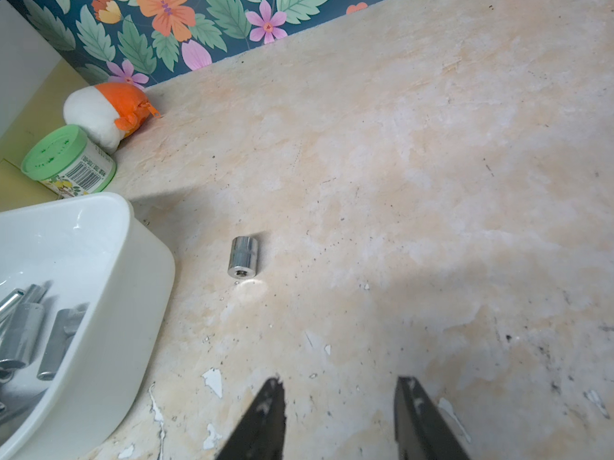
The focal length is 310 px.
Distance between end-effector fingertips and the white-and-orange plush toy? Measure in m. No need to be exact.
The distance separating the white-and-orange plush toy from the fingertips is 0.41 meters.
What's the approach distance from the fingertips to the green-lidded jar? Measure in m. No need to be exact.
Counting only the direction the gripper points, the green-lidded jar is ahead of the jaw tips by 0.25 meters.
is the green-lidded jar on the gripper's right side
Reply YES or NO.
NO.
